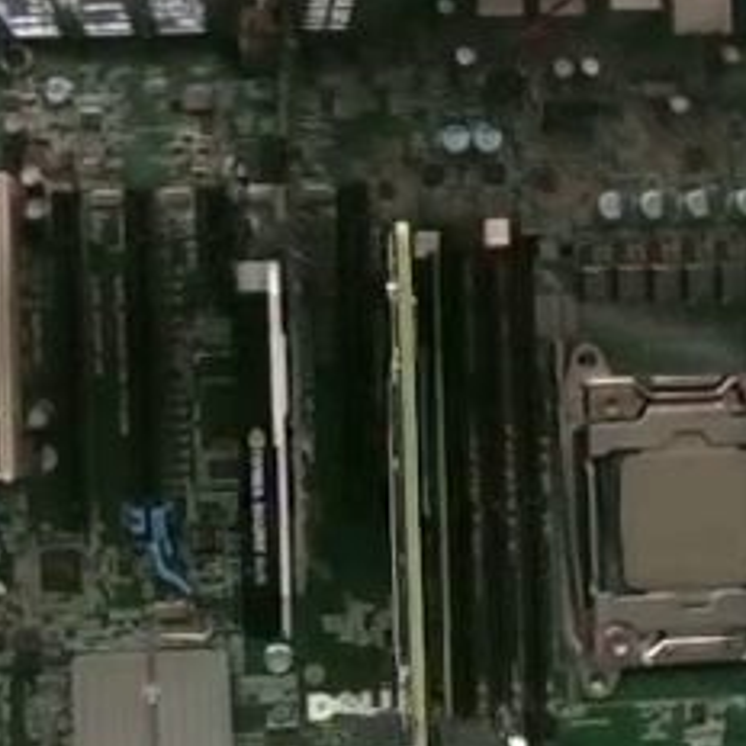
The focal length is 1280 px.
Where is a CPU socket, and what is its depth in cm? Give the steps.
Pixel: (680, 464)
Edge pixels: (682, 379), (696, 665)
Size in pixels = √((696 - 682)² + (665 - 379)²) = 286 px
Physical size ≈ 8.3 cm
Distance = focal length · physical size / size in pixels = 1280 · 8.3 / 286 = 37.1 cm
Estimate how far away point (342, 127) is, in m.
0.375
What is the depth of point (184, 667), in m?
0.356
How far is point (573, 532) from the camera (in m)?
0.370
